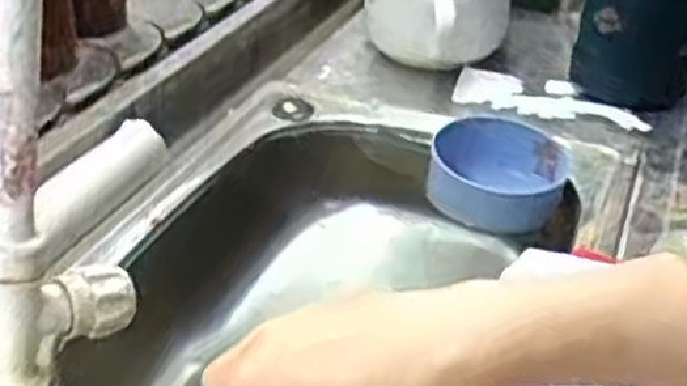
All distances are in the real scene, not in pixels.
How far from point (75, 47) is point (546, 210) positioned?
0.45 meters

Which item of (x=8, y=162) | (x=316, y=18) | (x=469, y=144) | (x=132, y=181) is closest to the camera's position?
(x=8, y=162)

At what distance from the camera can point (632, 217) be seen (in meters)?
0.71

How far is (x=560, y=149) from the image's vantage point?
793 millimetres

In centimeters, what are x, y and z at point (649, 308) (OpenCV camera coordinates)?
(11.0, 4.1, 33.7)

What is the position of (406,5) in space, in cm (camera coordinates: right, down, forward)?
(5.9, -17.6, 90.0)

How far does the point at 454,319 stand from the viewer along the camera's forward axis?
0.35 m

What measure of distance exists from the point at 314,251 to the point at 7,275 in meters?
0.35

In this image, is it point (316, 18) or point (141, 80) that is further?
point (316, 18)

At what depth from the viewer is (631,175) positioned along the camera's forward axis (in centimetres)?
76.8

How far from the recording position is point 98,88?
2.627 ft

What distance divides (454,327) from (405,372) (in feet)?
0.08

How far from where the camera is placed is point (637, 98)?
2.911ft

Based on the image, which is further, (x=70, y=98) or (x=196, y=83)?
(x=196, y=83)

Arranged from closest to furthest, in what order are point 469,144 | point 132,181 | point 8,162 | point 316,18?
1. point 8,162
2. point 132,181
3. point 469,144
4. point 316,18

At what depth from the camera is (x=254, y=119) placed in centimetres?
84.3

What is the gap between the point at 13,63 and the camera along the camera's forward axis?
46.8 cm

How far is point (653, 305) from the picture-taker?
0.34 m

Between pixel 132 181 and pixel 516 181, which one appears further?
pixel 516 181

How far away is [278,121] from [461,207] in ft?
0.68

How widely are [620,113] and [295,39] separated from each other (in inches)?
14.46

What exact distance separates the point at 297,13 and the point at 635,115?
0.39 meters

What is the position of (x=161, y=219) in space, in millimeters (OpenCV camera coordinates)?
(-135, 19, 715)
